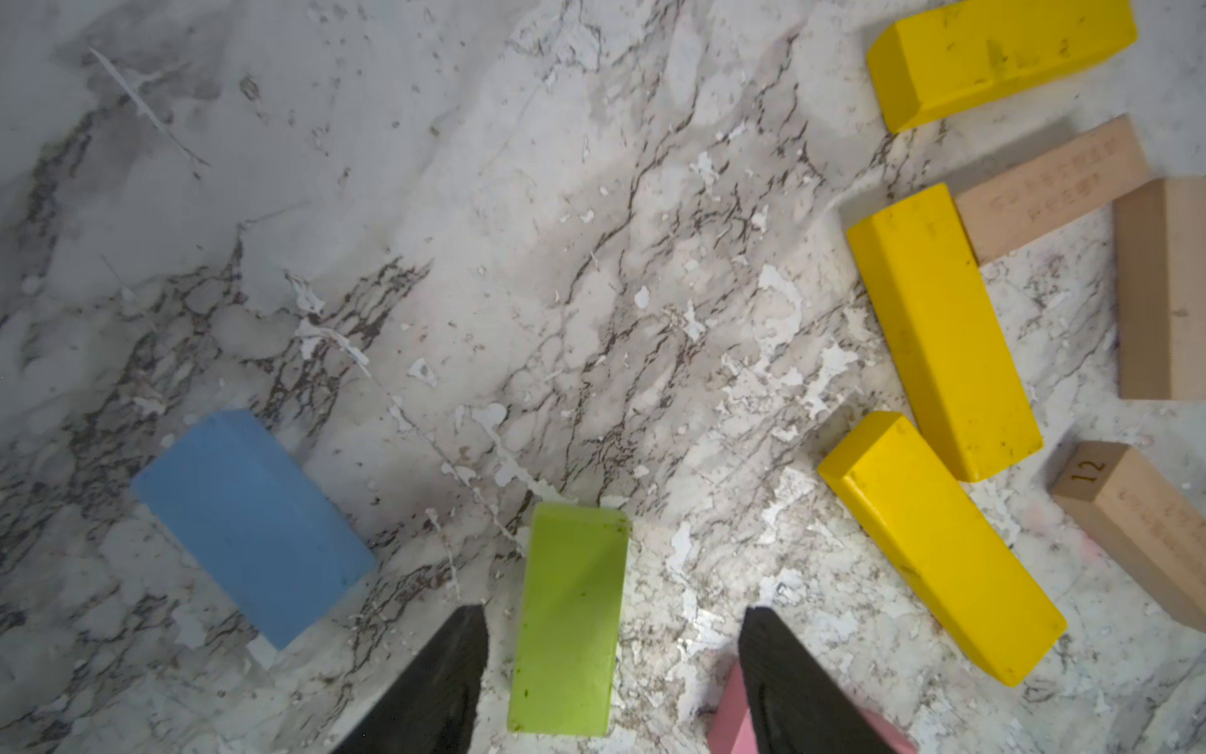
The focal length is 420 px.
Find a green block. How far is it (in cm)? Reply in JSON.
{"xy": [566, 619], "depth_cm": 12.6}
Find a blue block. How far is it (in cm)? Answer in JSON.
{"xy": [255, 523], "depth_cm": 11.9}
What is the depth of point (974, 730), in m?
0.159
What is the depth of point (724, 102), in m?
0.151
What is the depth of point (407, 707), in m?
0.064
